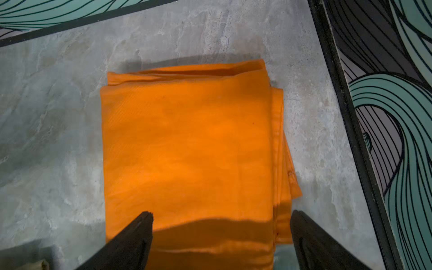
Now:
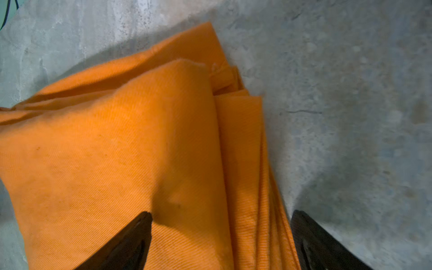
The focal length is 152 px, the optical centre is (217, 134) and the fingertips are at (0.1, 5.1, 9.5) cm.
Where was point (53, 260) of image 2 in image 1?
[144, 174]
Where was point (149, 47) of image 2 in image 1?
[227, 62]
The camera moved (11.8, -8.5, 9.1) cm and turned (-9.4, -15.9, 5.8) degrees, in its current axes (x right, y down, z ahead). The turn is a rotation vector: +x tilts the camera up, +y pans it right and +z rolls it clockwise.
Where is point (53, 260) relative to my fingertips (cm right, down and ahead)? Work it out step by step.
Match in image 1: (144, 174)
Lens distortion: small
Corrected for the turn = (144, 174) rotated by (9.4, 15.9, -5.8) degrees = (195, 150)
Parallax in x = 195 − 53 = 142 px
Pixels from centre = 195 − 217 = -22 px
Depth = (focal length × move right − pixels from centre × move ahead) / parallax = (152 × 11.8 − (-22) × 9.1) / 142 = (1793.6 − (-200.2)) / 142 = 1993.8 / 142 = 14.0 cm
Right of the camera ≈ -15.2 cm
Down from the camera ≈ 10.9 cm
Offset = (right, down, depth) − fingertips = (-15.2, 10.9, 14.0) − (0.1, 5.1, 9.5) = (-15.3, 5.8, 4.5) cm
Between the fingers? no
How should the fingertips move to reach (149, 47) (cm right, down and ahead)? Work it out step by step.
Match in image 1: (227, 62)
Lens distortion: small
Corrected for the turn = (227, 62) rotated by (9.4, 15.9, -5.8) degrees = (265, 20)
Parallax in x = 265 − 149 = 116 px
Pixels from centre = 265 − 217 = 48 px
Depth = (focal length × move right − pixels from centre × move ahead) / parallax = (152 × 11.8 − 48 × 9.1) / 116 = (1793.6 − 436.8) / 116 = 1356.8 / 116 = 11.7 cm
Right of the camera ≈ -5.2 cm
Down from the camera ≈ -6.3 cm
Offset = (right, down, depth) − fingertips = (-5.2, -6.3, 11.7) − (0.1, 5.1, 9.5) = (-5.3, -11.4, 2.2) cm
Between the fingers? no
